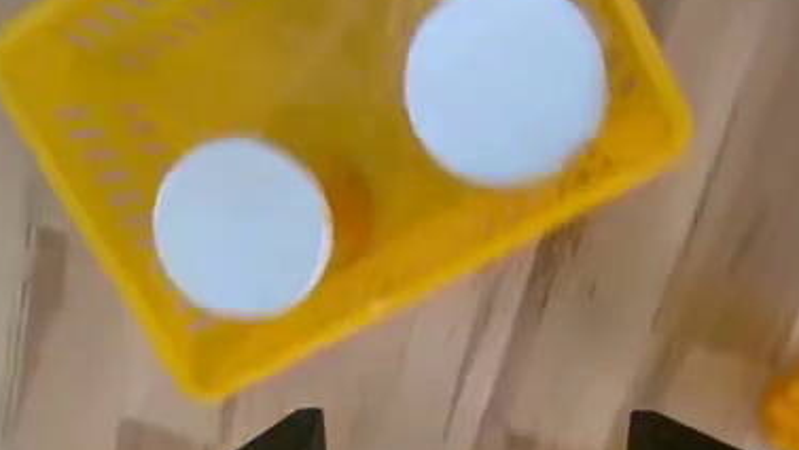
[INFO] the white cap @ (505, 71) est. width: 4.5 centimetres.
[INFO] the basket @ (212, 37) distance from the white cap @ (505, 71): 11.7 centimetres.
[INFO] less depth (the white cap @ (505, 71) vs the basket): The white cap.
